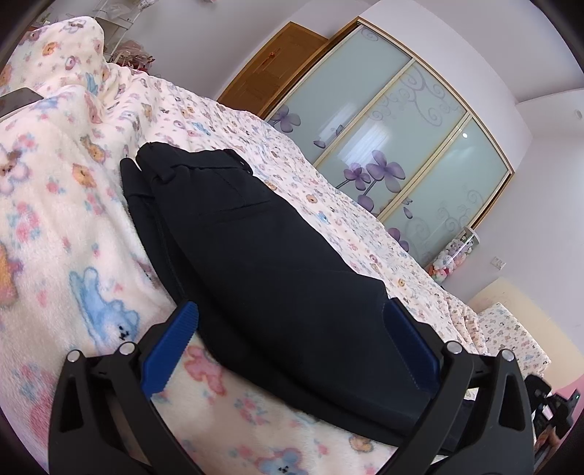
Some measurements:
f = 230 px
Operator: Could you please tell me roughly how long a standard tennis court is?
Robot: About 24 metres (78 feet)
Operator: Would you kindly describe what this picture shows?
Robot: A black piece of clothing lies on a bed with a patterned cover, with a wardrobe and a door behind it and parts of a black gripper with blue tips at the bottom.
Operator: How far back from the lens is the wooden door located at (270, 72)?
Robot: The wooden door located at (270, 72) sits about 2.38 metres away.
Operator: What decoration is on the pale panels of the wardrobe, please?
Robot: Purple flowers
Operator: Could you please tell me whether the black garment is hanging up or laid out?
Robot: The black garment is laid out on the bed, loosely folded over along one edge.
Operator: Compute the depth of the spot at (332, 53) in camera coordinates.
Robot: 1.77 metres or so.
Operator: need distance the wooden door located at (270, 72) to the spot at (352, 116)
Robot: About 1.39 metres.
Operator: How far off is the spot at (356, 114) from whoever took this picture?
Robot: Close to 1.94 metres.
